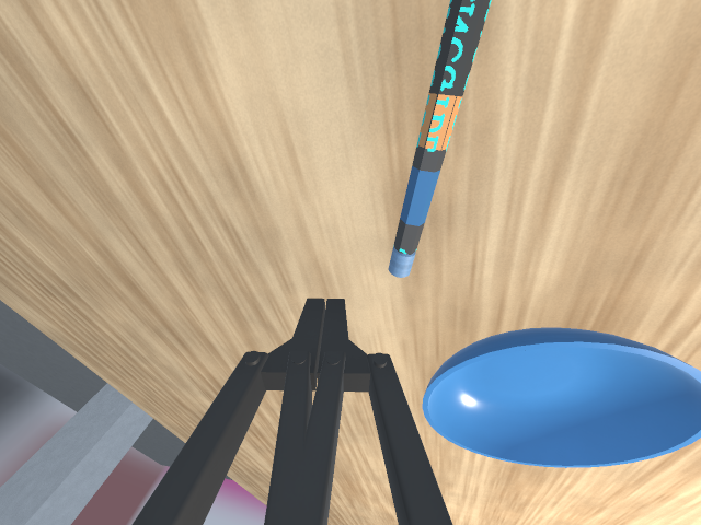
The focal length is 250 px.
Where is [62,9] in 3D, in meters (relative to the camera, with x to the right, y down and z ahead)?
(-0.101, -0.089, 0.086)

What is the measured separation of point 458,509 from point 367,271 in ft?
1.278

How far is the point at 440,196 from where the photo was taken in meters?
0.098

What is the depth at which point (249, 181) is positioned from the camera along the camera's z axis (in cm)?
11.0

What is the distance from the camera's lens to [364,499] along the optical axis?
0.376 meters

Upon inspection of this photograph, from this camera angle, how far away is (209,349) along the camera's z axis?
0.203 m

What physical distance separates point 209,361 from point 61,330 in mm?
158

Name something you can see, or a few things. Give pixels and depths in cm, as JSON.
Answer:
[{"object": "bowl", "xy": [565, 399], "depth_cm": 14.7}, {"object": "pencil", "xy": [437, 124], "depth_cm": 7.6}]

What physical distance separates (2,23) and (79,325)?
0.229m

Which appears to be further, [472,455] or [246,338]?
[472,455]

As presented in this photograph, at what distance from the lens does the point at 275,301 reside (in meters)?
0.153

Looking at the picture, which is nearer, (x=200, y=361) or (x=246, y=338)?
(x=246, y=338)

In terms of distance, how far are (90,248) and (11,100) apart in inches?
3.23

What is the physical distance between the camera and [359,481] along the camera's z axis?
0.330 metres

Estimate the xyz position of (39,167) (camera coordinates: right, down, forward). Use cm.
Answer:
(-16.2, -5.0, 12.8)

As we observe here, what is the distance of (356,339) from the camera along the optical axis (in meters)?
0.159

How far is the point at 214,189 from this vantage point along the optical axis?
0.381ft

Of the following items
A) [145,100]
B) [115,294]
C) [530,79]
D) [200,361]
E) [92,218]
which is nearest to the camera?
[530,79]
